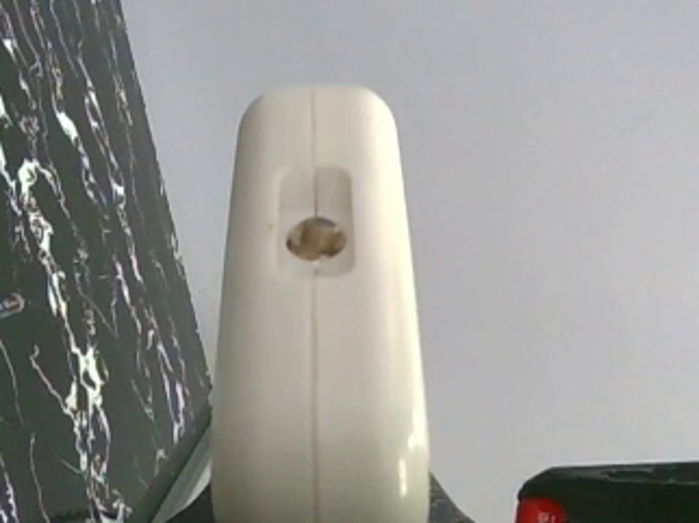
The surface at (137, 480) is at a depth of 52.5 cm.
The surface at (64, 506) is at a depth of 42.0 cm.
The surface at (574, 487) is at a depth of 17.6 cm.
